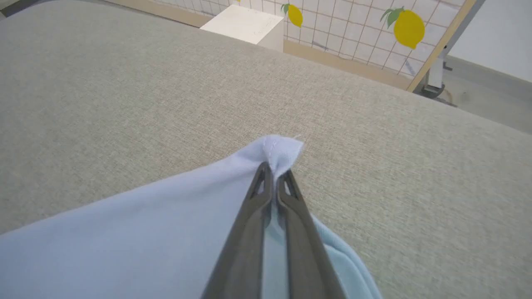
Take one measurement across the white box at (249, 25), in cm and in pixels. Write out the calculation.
True size ≈ 25.0 cm
Endpoints: (216, 16), (283, 35)
Size in pixels = √((283 - 216)² + (35 - 16)²) = 70 px
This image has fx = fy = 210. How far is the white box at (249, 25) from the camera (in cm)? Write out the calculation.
Depth = focal length · true size / size in pixels = 210 · 25.0 / 70 = 75.0 cm
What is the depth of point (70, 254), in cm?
12.1
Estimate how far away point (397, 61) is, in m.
0.617
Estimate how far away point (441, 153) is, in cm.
16.4
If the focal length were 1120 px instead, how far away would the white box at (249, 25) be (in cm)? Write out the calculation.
Depth = focal length · true size / size in pixels = 1120 · 25.0 / 70 = 400.0 cm
